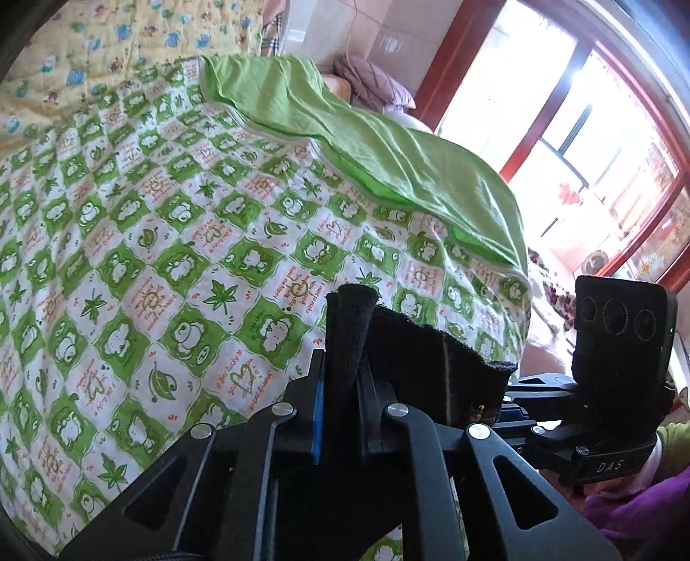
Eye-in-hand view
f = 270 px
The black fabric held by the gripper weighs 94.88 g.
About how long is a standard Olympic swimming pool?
50 metres
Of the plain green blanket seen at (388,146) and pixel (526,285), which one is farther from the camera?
The plain green blanket seen at (388,146)
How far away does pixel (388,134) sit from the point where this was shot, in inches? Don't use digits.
Eighteen inches
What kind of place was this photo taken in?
It looks like a bedroom, with a large cloth-covered bed near a bright window.
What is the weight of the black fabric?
94.88 g
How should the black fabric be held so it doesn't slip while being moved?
Pinch it firmly without pulling hard.
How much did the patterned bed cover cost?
The photo doesn't show a price, so I can't tell what the bed cover cost.
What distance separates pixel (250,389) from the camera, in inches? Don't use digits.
Six inches
